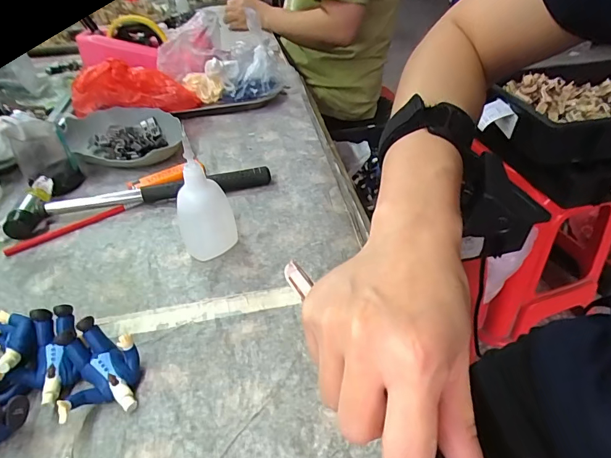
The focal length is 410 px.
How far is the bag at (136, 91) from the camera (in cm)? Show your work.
Endpoints: (71, 104), (200, 99)
Physical span ≈ 17.0 cm
Span in the image = sqrt((200 - 71)^2 + (104 - 99)^2) = 129 px
Distance = focal length * physical span / span in the image = 410 * 17.0 / 129 = 54.0 cm
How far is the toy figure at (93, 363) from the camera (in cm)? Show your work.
Endpoints: (131, 335), (59, 423)
Physical span ≈ 6.8 cm
Span in the image = sqrt((131 - 59)^2 + (423 - 335)^2) = 114 px
Distance = focal length * physical span / span in the image = 410 * 6.8 / 114 = 24.5 cm
